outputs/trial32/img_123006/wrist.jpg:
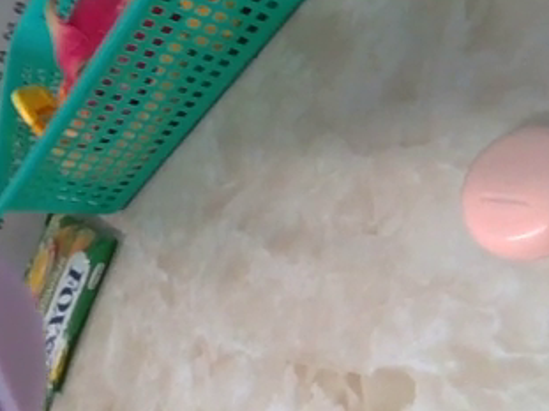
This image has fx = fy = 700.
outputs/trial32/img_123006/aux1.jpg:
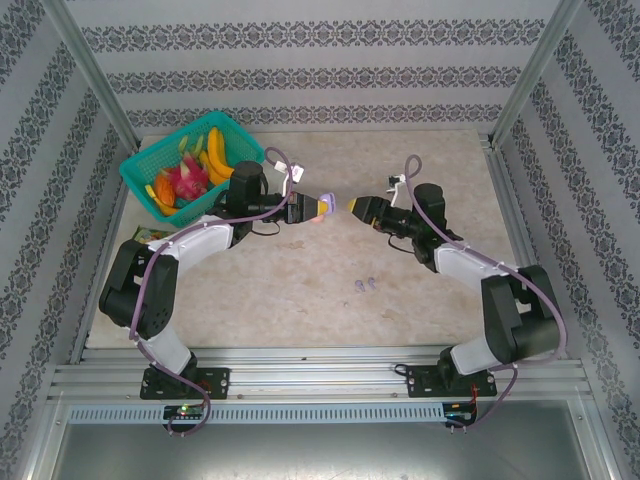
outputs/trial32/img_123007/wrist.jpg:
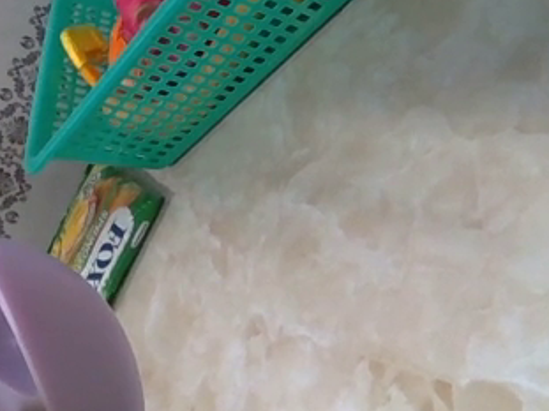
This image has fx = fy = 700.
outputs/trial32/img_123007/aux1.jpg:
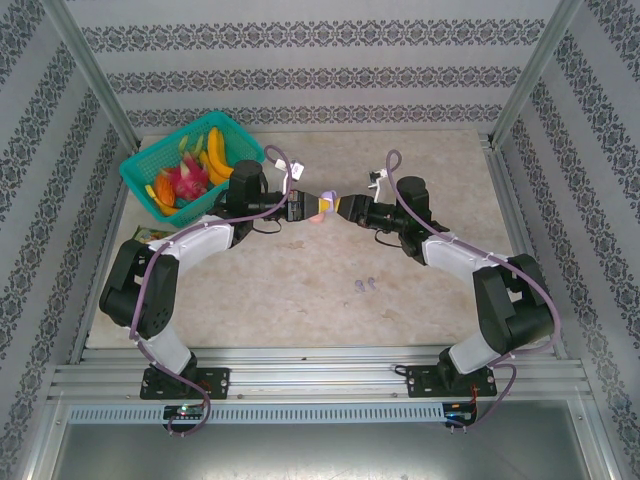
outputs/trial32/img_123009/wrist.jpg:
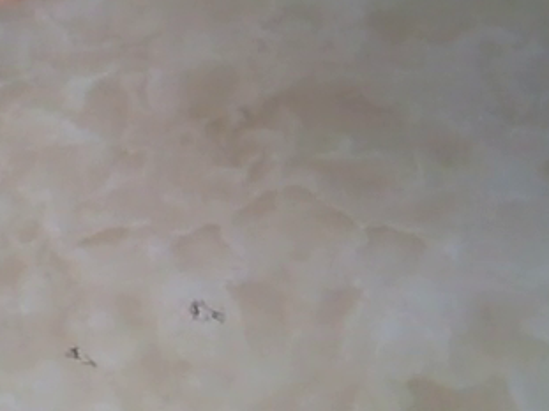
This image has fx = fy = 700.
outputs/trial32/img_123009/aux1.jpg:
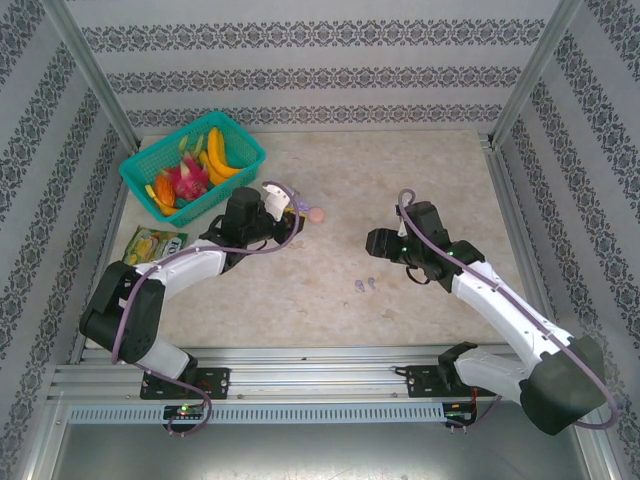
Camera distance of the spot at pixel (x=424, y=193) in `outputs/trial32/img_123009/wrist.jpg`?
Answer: 23.4 cm
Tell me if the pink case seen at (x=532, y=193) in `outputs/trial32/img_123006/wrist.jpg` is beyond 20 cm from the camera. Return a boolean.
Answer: true
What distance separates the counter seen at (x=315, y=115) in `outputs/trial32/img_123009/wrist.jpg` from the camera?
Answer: 24.7 cm
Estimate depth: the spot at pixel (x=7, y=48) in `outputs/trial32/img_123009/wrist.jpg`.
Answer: 29.0 cm
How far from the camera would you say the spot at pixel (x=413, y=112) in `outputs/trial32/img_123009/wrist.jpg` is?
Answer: 23.8 cm
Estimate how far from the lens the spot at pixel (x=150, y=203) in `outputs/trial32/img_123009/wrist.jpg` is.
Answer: 26.0 cm
